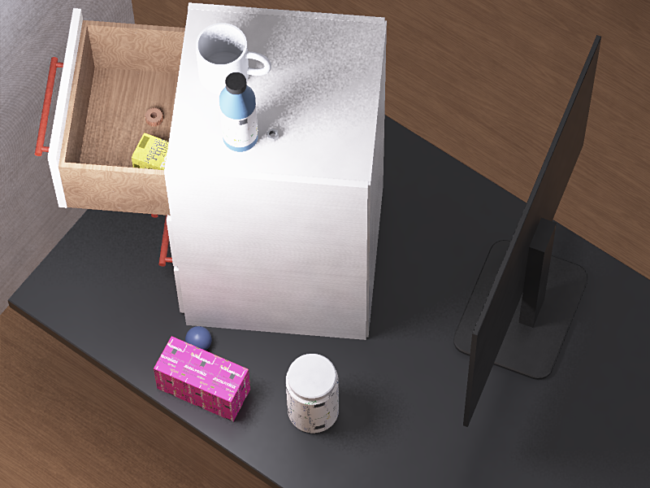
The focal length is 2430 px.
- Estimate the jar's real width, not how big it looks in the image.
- 0.08 m
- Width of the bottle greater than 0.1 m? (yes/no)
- no
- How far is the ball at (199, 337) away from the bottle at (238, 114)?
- 0.60 m
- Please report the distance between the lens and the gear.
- 3.76 m
